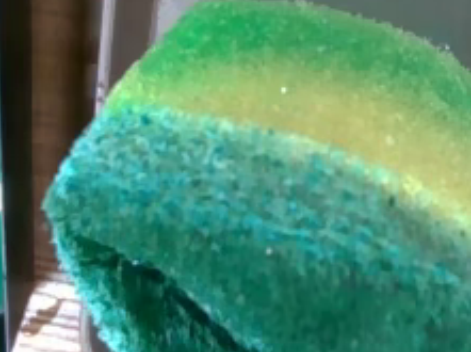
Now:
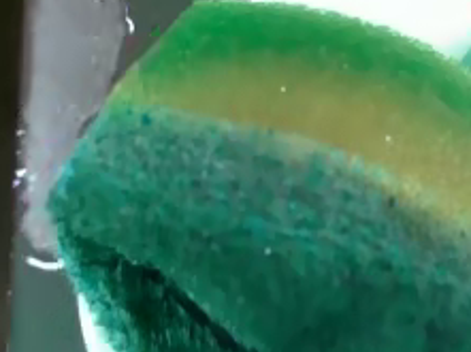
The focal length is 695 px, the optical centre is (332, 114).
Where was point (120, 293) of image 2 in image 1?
on the gripper
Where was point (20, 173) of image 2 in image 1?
hidden
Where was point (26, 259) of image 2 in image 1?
hidden
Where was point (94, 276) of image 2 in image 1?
on the gripper
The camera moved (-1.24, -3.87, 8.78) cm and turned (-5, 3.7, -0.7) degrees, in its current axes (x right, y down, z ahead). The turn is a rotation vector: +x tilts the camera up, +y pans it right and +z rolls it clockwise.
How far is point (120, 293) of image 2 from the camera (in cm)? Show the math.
Same point in image 1: it moves with the camera, so can't triangulate
Depth ≈ 7.9 cm
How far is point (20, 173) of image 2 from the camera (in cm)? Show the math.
Same point in image 1: hidden, so can't triangulate
Depth ≈ 16.1 cm
